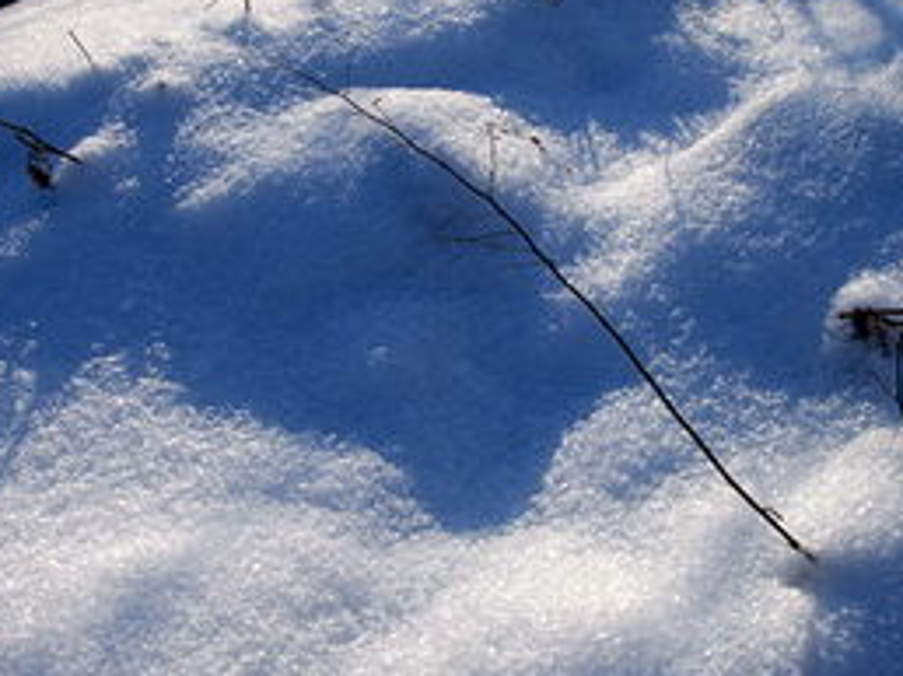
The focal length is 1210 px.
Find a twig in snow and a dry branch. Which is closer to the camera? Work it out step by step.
Twig in snow: at (568, 288), depth: about 119.8 cm
Dry branch: at (5, 124), depth: about 137.6 cm
Compare the depths: 119.8 < 137.6
Answer: twig in snow
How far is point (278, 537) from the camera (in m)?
1.03
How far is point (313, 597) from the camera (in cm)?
99.6
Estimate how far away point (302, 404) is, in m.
1.15
